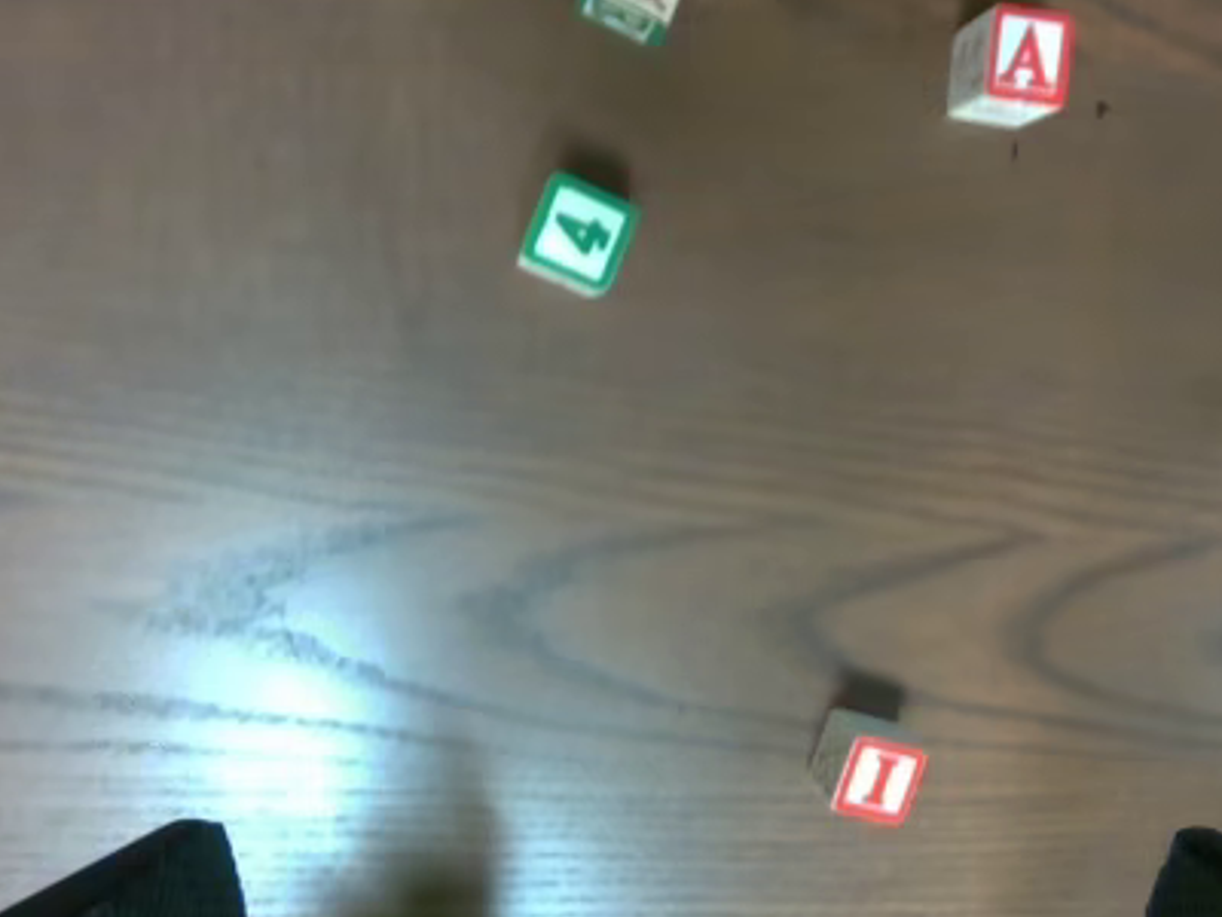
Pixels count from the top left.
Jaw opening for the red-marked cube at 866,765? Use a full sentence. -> From the image, the width of the red-marked cube at 866,765 is estimated at 3.9 cm.
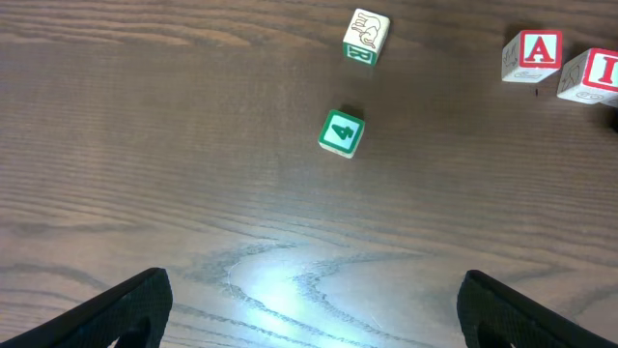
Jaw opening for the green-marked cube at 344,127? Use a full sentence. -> From the image, the width of the green-marked cube at 344,127 is estimated at 3.2 cm.
